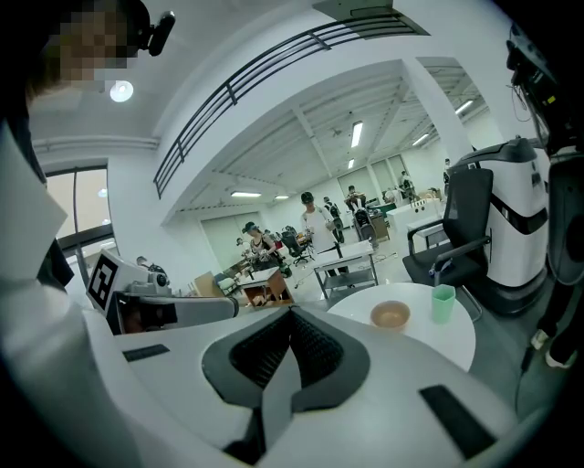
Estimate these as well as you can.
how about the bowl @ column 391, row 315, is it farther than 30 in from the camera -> no
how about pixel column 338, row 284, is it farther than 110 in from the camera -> no
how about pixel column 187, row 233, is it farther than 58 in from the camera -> yes
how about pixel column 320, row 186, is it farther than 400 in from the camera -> no
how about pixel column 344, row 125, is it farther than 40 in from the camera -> yes
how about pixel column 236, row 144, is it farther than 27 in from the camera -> yes
